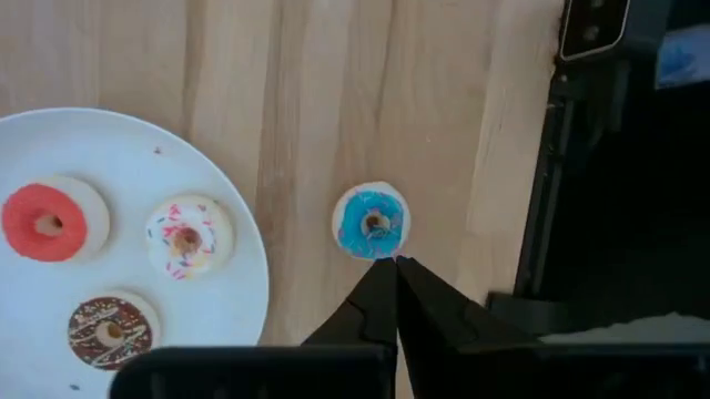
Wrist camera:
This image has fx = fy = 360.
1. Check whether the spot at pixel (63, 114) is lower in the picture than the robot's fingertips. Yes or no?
No.
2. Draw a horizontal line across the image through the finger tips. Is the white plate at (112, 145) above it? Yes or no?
Yes.
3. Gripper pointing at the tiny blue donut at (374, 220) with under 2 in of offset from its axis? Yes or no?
Yes
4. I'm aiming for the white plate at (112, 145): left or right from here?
Should be left.
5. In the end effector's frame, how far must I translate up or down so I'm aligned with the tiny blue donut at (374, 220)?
The gripper should go 1.1 in down.
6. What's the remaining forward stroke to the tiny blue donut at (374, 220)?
4.2 in from the fingertips.
